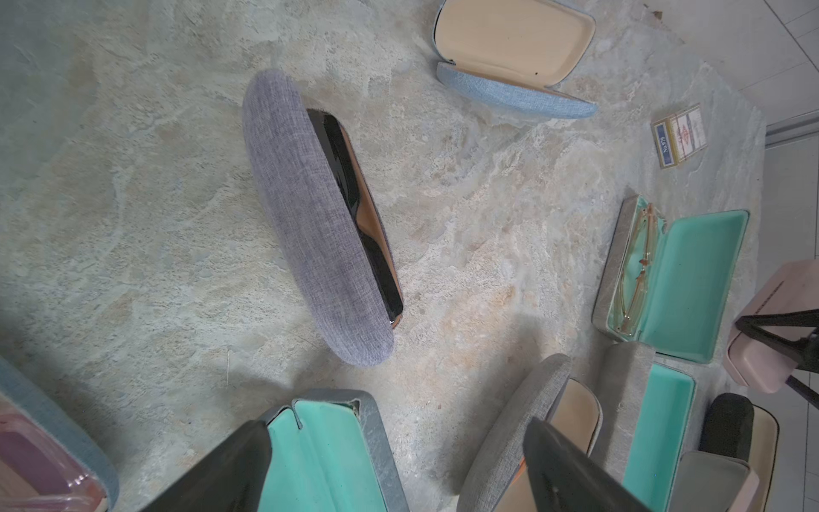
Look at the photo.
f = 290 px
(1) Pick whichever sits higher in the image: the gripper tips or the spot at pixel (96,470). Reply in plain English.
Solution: In the image, the gripper tips appear higher than the spot at pixel (96,470).
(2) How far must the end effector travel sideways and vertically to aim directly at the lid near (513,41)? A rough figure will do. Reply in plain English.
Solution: 11 cm to the right and 14 cm up in the gripper frame.
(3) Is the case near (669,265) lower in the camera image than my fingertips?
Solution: No.
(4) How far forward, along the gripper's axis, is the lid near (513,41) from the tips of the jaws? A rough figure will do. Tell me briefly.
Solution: 26 cm from the fingertips.
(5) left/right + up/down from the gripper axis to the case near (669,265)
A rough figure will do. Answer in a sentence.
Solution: The alignment correction needed for the case near (669,265) in the gripper's frame is 32 cm to the right and 6 cm down.
